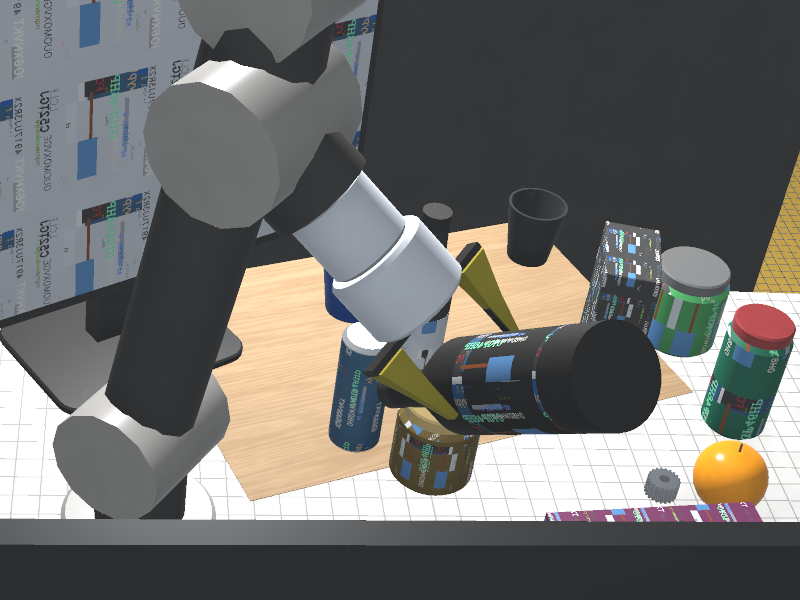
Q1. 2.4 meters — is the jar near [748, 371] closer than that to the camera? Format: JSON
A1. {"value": true}

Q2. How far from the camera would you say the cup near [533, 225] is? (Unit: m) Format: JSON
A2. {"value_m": 1.85}

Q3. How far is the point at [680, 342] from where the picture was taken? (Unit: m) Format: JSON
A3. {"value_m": 1.77}

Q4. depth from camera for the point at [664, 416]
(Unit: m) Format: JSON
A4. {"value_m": 1.70}

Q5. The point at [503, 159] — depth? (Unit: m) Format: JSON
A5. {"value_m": 2.14}

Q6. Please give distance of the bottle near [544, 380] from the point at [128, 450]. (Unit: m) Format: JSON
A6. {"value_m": 0.42}

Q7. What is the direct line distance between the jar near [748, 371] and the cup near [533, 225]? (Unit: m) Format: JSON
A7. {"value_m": 0.35}

